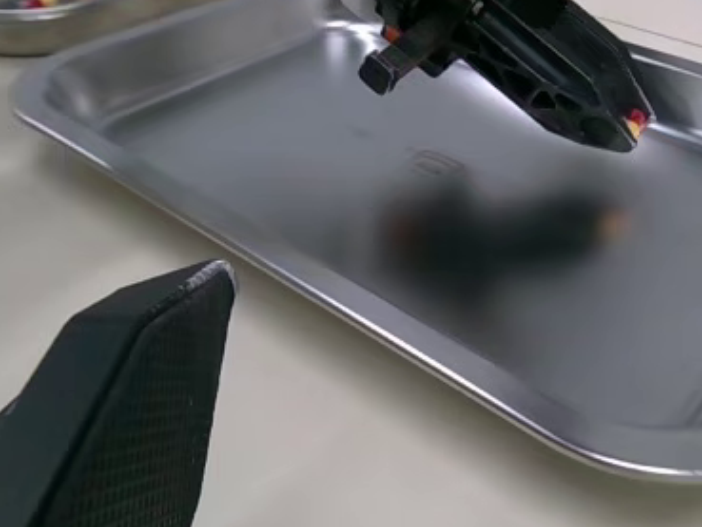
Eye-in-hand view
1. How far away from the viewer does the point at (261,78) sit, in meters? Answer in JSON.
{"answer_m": 0.354}
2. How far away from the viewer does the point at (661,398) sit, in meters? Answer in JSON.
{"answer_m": 0.191}
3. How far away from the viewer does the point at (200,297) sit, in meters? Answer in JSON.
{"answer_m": 0.092}
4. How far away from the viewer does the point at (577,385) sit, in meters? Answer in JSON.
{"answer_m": 0.197}
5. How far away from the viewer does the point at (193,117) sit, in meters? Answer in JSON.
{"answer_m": 0.327}
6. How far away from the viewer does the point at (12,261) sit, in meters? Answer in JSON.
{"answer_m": 0.256}
